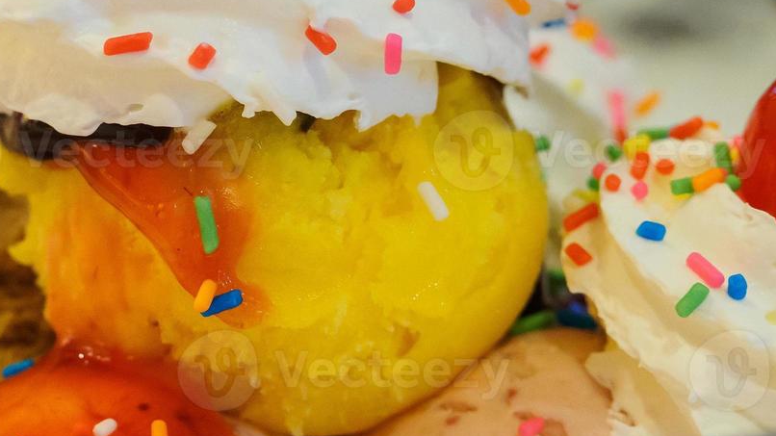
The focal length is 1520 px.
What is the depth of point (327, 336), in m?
0.161
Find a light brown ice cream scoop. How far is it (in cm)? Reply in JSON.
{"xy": [478, 429], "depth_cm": 16.1}
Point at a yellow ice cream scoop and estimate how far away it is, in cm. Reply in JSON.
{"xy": [297, 254], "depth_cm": 15.8}
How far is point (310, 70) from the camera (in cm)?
15.1
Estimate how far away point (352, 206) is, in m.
0.160
